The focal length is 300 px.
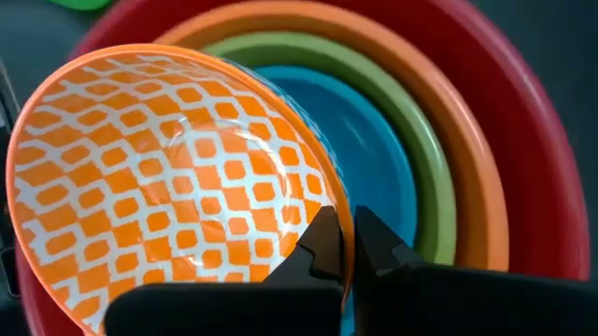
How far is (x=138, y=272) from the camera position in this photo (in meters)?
0.140

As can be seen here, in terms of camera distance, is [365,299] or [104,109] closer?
[365,299]

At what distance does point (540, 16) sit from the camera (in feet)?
0.661

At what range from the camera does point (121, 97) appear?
12.5cm

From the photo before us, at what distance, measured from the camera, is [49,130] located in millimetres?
121

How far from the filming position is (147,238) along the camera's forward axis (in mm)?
146

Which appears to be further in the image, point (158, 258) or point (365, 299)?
point (158, 258)

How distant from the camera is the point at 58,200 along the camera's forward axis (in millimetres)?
130

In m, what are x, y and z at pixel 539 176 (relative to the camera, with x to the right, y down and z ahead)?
(0.097, 0.003, 0.122)

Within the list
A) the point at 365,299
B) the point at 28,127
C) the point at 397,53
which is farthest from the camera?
the point at 397,53

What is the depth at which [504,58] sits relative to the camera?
0.400 feet

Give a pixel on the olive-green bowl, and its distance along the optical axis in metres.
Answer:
(410, 131), 0.146 metres

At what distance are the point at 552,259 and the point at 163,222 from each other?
0.559 ft

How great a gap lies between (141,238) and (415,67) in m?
0.153

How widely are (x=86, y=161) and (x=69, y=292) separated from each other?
0.056 meters

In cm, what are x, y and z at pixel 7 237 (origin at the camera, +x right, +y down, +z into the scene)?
(-25.2, 5.9, 25.8)

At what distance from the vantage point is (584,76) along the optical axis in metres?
0.191

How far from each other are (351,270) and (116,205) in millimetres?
120

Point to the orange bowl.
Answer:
(466, 178)
